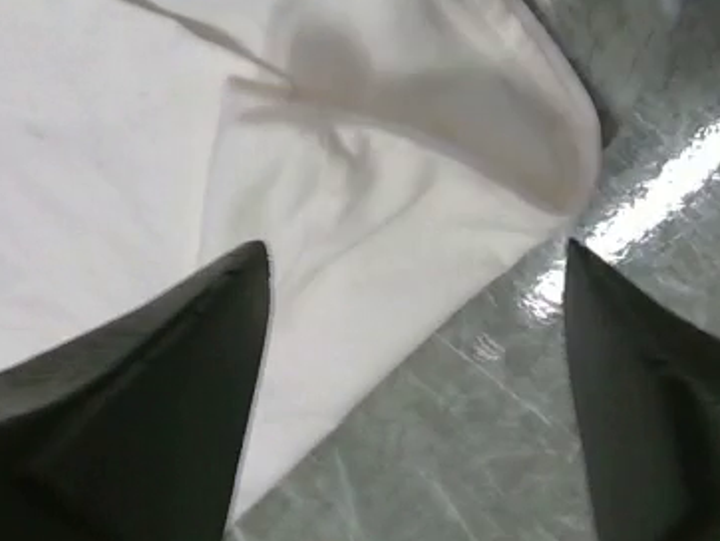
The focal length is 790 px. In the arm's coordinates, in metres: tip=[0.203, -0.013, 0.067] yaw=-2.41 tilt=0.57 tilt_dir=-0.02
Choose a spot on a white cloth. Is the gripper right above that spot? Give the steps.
White cloth: pixel (132, 18)
Going straight down, the gripper lands at: (521, 136)
Gap right in the image ≈ -0.121 m
Gap up in the image ≈ 0.015 m
Image right, in the arm's axes = (cos(yaw), sin(yaw)) = (cos(-2.41), sin(-2.41)) = (-0.744, -0.668)
Image up, in the arm's axes = (-sin(yaw), cos(yaw)) = (0.668, -0.744)
Move = gap right · image right + gap up · image up = -0.121 · (-0.744, -0.668) + 0.015 · (0.668, -0.744) = (0.100, 0.070) m
Target = tip + move = (0.203, -0.013) + (0.100, 0.070) = (0.303, 0.057) m
Distance to move = √(0.100² + 0.070²) = 0.122 m
Lined up (within 0.02 m)? 0.122 ≥ 0.02, so no
